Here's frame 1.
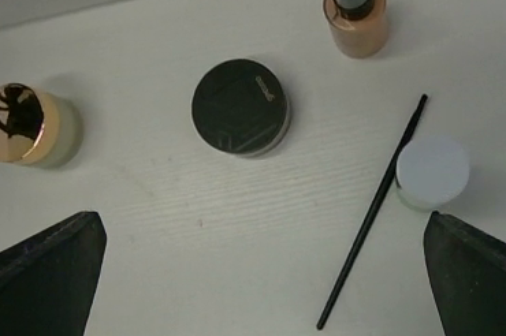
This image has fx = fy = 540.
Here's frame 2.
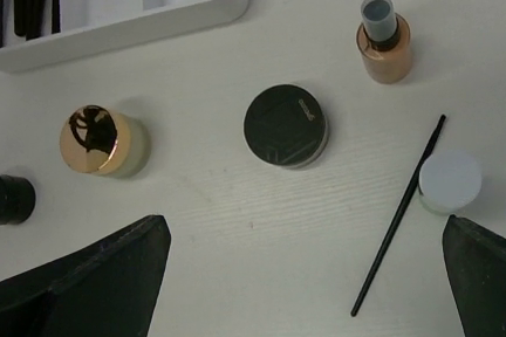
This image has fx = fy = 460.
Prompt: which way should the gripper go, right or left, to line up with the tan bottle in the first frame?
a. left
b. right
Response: b

